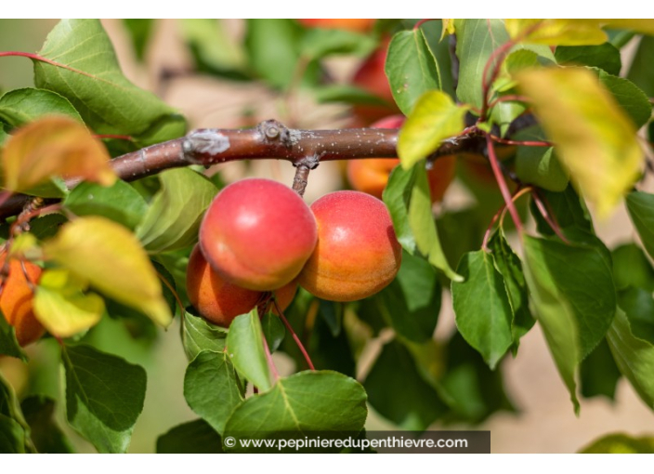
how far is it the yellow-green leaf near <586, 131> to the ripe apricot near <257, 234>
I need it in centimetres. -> My estimate is 13.9 centimetres.
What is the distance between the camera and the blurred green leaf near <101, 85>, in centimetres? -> Roughly 50.2 centimetres.
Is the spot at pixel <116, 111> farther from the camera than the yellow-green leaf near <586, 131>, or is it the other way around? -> It would be the spot at pixel <116, 111>.
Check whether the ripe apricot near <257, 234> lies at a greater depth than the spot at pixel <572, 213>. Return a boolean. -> false
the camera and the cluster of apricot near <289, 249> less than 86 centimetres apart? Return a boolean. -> true
